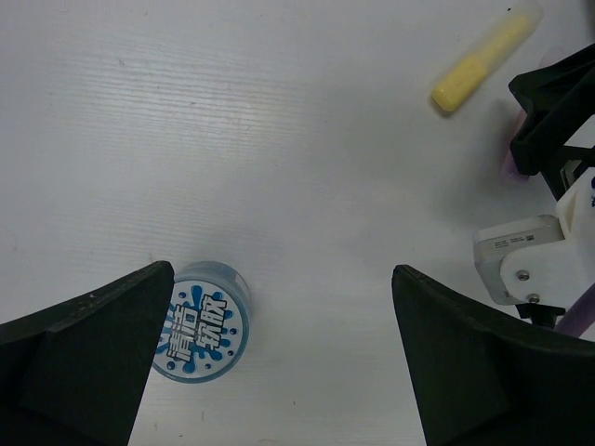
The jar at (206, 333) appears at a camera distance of 211 mm.
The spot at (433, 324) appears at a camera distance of 105 mm.
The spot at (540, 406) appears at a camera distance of 61 mm.
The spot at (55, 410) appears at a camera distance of 78 mm.
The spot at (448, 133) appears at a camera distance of 296 mm.
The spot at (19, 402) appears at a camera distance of 68 mm.
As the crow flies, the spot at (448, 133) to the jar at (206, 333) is 241 mm.
